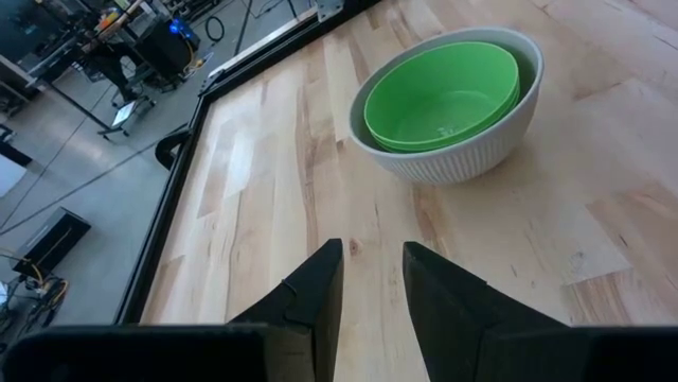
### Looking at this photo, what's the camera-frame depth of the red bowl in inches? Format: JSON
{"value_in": null}

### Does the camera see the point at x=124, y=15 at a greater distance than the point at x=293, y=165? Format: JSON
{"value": true}

